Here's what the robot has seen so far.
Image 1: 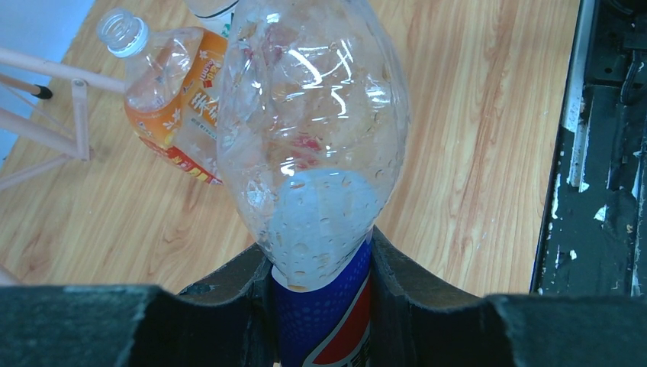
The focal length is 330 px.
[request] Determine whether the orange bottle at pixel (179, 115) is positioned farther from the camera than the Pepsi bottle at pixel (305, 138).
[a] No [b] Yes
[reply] b
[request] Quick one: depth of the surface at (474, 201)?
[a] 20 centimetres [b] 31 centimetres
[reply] b
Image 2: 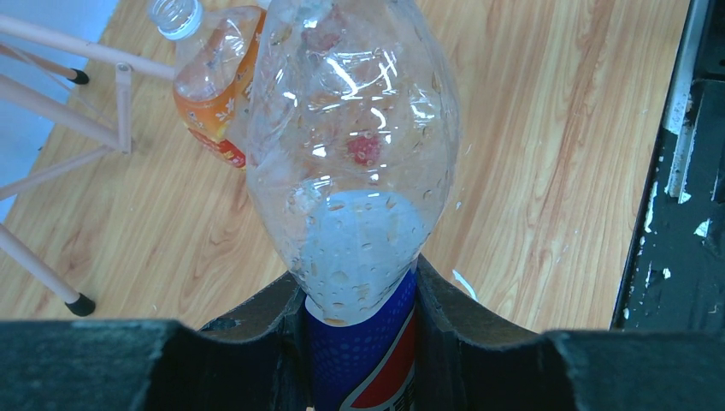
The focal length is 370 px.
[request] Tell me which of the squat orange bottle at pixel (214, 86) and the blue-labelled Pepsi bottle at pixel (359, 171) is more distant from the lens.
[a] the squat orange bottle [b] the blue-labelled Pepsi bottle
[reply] a
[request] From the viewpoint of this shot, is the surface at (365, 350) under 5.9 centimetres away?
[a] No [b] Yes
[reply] a
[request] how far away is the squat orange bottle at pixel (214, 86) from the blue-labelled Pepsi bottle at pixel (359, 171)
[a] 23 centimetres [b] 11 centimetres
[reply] a
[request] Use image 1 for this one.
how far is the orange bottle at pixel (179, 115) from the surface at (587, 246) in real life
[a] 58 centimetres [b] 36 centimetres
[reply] b
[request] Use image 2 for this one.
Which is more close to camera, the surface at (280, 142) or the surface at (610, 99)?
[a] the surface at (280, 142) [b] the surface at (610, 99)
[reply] a
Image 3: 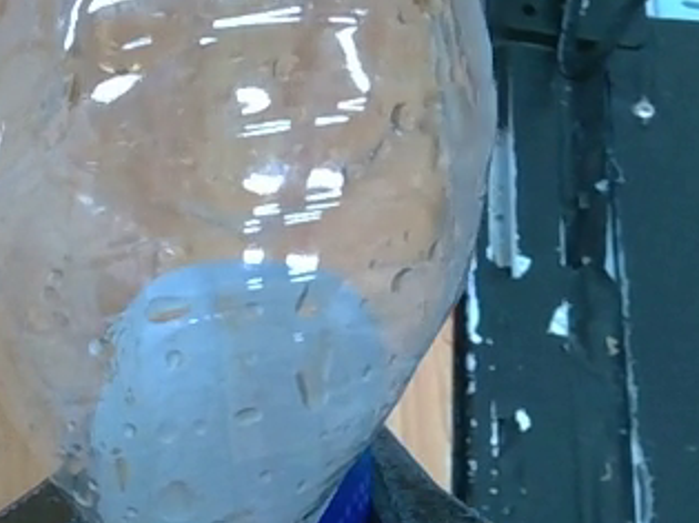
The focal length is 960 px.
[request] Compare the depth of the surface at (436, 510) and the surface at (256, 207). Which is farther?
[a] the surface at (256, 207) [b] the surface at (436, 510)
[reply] b
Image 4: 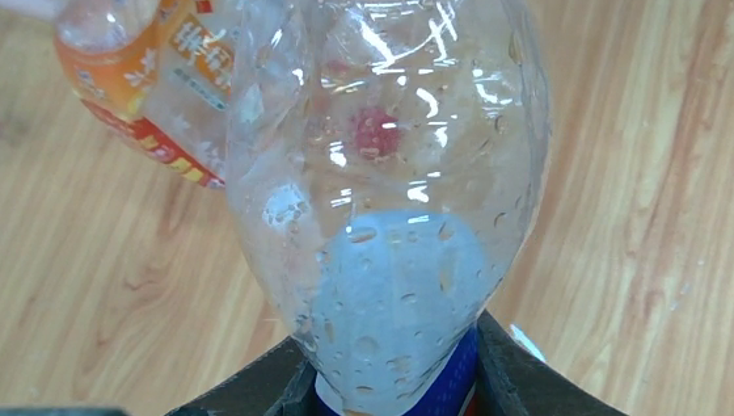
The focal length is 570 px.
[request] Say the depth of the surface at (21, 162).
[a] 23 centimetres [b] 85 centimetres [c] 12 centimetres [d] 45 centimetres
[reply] d
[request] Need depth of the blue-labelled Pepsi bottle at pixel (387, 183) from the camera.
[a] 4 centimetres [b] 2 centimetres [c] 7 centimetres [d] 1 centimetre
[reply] c
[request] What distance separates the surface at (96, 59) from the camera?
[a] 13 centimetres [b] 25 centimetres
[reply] b
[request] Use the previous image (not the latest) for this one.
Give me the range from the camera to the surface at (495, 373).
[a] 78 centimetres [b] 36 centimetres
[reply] b
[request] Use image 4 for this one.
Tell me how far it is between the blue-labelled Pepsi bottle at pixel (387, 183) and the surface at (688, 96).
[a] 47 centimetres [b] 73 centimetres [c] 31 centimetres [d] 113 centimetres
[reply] c
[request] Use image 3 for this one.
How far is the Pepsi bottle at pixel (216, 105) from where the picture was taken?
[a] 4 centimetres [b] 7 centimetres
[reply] b
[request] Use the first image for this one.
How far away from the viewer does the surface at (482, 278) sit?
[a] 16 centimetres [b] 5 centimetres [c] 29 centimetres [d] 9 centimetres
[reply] c
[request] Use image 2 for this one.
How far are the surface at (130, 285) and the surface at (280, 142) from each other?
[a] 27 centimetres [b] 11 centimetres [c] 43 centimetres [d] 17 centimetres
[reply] c
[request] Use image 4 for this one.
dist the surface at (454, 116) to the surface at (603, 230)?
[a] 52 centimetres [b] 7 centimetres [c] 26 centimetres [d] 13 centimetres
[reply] c
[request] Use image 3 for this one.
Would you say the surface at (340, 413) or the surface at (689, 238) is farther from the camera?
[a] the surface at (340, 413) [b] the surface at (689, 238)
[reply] b
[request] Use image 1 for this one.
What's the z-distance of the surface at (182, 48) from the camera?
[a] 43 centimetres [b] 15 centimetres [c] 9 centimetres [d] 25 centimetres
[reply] d
